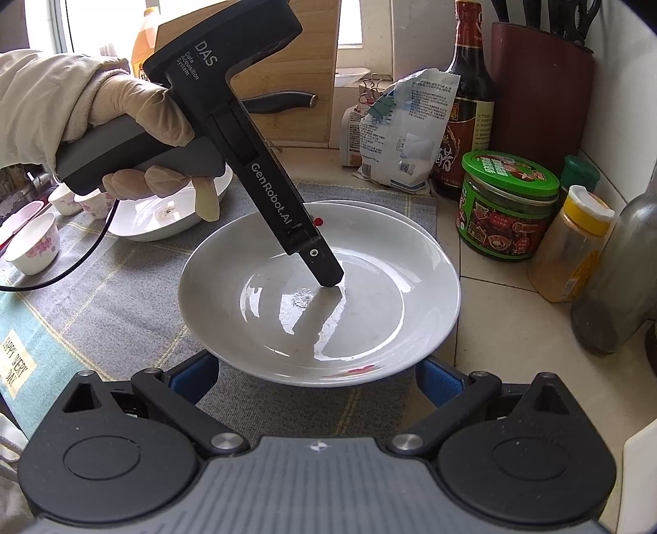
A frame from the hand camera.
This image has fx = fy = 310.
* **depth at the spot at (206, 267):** 17.4cm
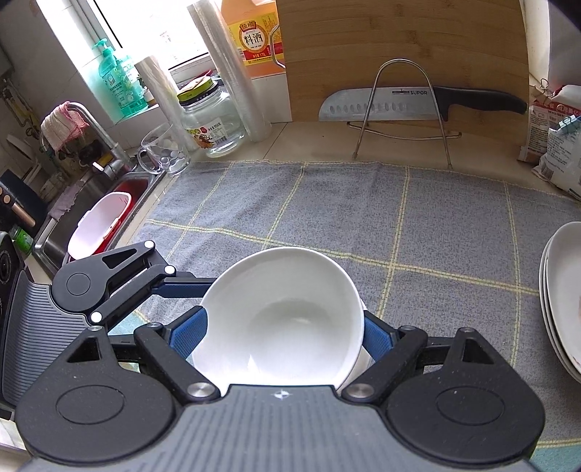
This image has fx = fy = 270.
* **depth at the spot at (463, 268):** 23.8cm
